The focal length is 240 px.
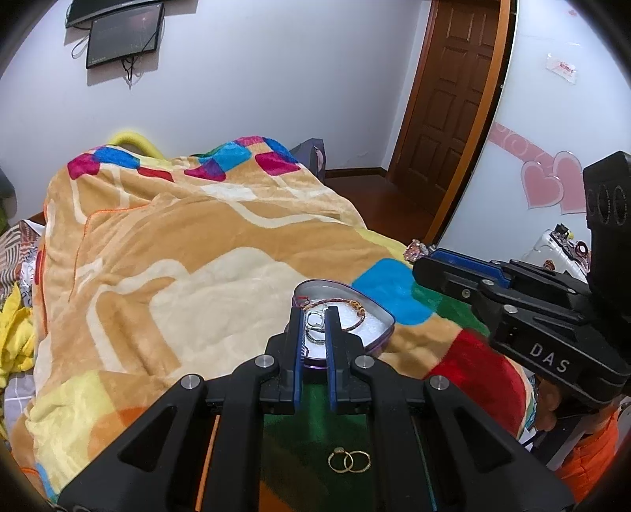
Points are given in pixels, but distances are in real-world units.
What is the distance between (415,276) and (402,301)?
14.5cm

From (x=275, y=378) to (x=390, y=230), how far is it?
1.561 m

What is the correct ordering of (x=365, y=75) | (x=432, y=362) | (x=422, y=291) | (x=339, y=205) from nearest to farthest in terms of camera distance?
(x=432, y=362), (x=422, y=291), (x=339, y=205), (x=365, y=75)

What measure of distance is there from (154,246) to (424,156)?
6.683 ft

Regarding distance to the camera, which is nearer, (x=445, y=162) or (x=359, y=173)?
(x=445, y=162)

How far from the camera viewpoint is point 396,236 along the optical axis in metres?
1.500

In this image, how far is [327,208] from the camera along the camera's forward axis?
580mm

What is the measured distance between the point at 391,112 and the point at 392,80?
309 millimetres

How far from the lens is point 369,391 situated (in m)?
0.068

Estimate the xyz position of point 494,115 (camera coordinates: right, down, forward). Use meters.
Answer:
(0.815, -0.630, 0.741)

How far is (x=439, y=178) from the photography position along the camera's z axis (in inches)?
67.30

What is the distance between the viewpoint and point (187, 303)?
23.0 cm

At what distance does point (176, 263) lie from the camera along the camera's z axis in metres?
0.256

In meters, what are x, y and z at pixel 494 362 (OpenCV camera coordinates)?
(0.212, 0.129, 0.208)

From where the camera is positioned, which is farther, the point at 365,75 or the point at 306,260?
the point at 365,75

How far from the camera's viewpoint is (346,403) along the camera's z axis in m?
0.065

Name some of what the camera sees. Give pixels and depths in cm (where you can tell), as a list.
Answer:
- heart-shaped tin (385, 315): 21.6 cm
- red cord bracelet (355, 311)

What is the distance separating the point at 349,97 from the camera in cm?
151.4
